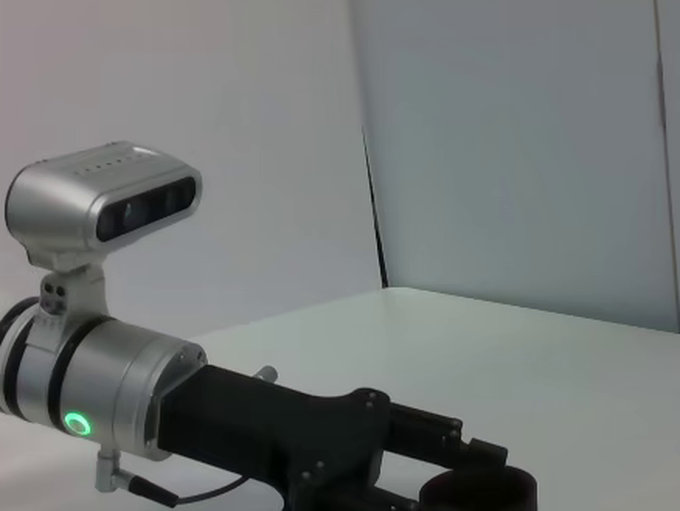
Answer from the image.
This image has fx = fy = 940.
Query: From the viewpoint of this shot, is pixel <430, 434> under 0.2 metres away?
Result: No
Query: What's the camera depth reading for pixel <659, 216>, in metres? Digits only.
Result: 0.683
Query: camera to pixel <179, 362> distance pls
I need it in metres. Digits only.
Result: 0.412
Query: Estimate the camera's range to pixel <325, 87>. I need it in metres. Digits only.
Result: 0.950
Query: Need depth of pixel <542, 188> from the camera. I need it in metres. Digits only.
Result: 0.781
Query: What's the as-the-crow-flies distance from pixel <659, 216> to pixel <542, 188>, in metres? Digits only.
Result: 0.121
